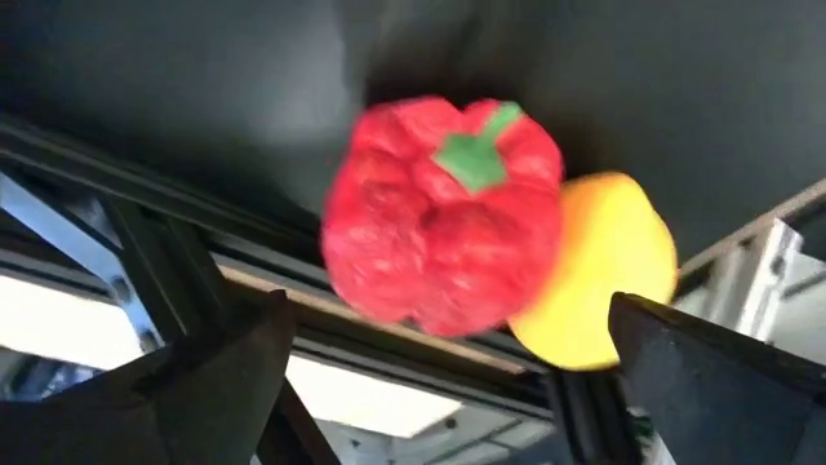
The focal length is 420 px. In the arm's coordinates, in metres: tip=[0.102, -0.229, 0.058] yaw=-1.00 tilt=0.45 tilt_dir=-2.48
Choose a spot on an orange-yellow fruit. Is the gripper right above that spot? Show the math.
Orange-yellow fruit: at (600, 279)
Going straight down, the gripper lands at: (454, 306)
Gap right in the picture ≈ 0.049 m
Gap up in the picture ≈ -0.014 m (as if seen from straight overhead; perspective puts the point's pixel above the landing spot)
Picture right, in the arm's axes = (cos(yaw), sin(yaw)) = (cos(-1.00), sin(-1.00)) = (0.540, -0.841)
Picture up, in the arm's axes = (-sin(yaw), cos(yaw)) = (0.841, 0.540)
Move = gap right · picture right + gap up · picture up = 0.049 · (0.540, -0.841) + (-0.014) · (0.841, 0.540) = (0.015, -0.049) m
Goal = tip + move = (0.102, -0.229) + (0.015, -0.049) = (0.117, -0.278) m
Length of the move = √(0.015² + (-0.049)²) = 0.051 m
Lined up (within 0.02 m)? 0.051 ≥ 0.02, so no
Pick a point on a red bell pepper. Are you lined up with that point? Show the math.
Red bell pepper: at (439, 212)
Going straight down, the gripper lands at: (454, 306)
Gap right in the picture ≈ -0.003 m
Gap up in the picture ≈ 0.017 m
Picture right, in the arm's axes = (cos(yaw), sin(yaw)) = (cos(-1.00), sin(-1.00)) = (0.540, -0.841)
Picture up, in the arm's axes = (-sin(yaw), cos(yaw)) = (0.841, 0.540)
Move = gap right · picture right + gap up · picture up = -0.003 · (0.540, -0.841) + 0.017 · (0.841, 0.540) = (0.013, 0.012) m
Goal = tip + move = (0.102, -0.229) + (0.013, 0.012) = (0.115, -0.217) m
Length of the move = √(0.013² + 0.012²) = 0.018 m
Lined up (within 0.02 m)? 0.018 < 0.02, so yes
